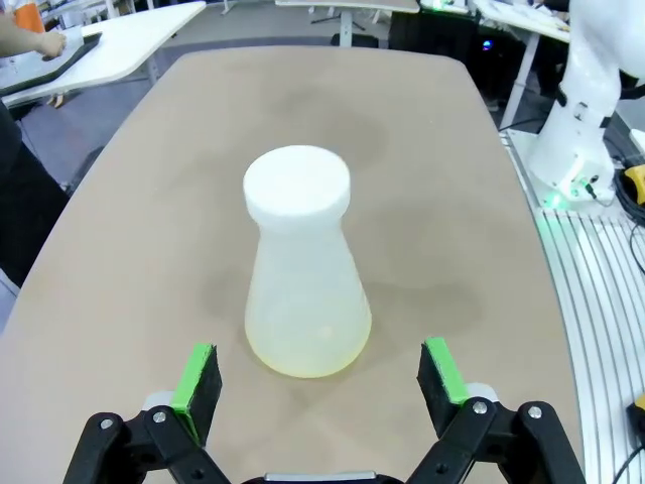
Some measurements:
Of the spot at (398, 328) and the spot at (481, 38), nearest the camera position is the spot at (398, 328).
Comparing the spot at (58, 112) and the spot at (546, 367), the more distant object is the spot at (58, 112).
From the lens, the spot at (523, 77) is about 58.0 in away.
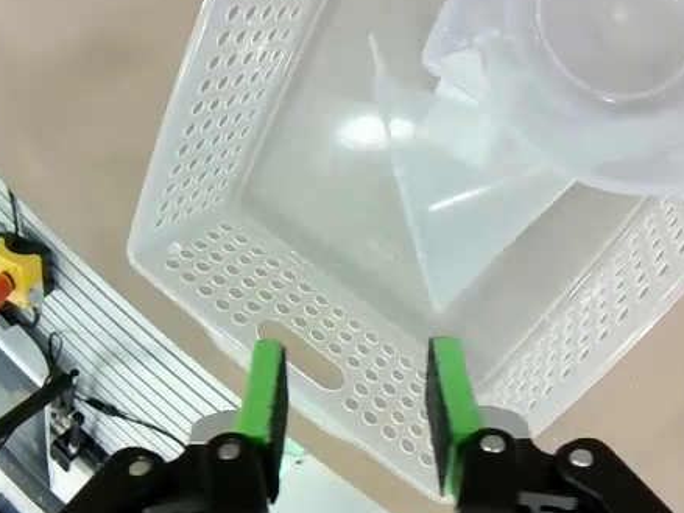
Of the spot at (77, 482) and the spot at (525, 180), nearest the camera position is the spot at (525, 180).
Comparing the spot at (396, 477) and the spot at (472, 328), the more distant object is the spot at (396, 477).
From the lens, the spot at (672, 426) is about 10.6 in away.
